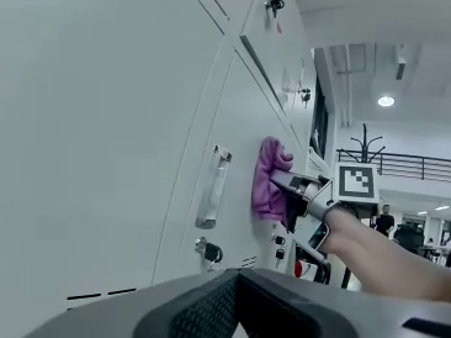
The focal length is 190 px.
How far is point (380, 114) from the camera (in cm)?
511.4
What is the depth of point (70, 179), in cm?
10.3
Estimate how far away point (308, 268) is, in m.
1.955
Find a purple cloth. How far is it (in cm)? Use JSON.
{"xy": [268, 200], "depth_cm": 33.9}
